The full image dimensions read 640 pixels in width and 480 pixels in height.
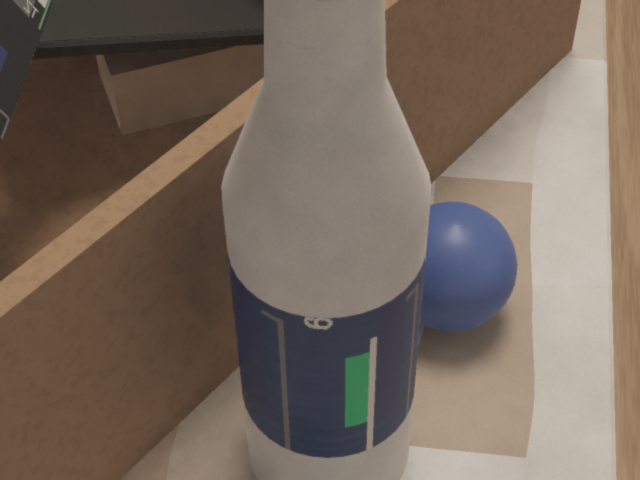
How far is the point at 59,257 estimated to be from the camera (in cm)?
34.3

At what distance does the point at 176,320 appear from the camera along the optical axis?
0.41 meters

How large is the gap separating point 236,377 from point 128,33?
146mm

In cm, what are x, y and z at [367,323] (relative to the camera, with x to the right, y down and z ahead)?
(1.4, 2.4, 33.9)

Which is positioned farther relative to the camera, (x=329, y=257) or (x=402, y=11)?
(x=402, y=11)

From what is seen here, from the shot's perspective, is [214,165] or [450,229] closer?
[214,165]

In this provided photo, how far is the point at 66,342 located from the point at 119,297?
0.074 feet

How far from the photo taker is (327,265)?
0.32 m

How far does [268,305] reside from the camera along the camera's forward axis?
0.34 m

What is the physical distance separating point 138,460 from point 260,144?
17.2 centimetres

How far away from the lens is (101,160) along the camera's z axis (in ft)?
1.76

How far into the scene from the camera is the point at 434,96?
488mm

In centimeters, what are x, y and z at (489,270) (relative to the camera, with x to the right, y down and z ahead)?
(6.4, 1.1, 44.1)

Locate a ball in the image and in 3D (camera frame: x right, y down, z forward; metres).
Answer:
[465,267], at (0.054, 0.010, 0.438)

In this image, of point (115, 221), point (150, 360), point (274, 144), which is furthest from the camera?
point (150, 360)

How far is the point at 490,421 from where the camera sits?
1.462 ft

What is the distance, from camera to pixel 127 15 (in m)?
0.49

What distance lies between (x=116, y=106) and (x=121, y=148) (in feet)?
0.07
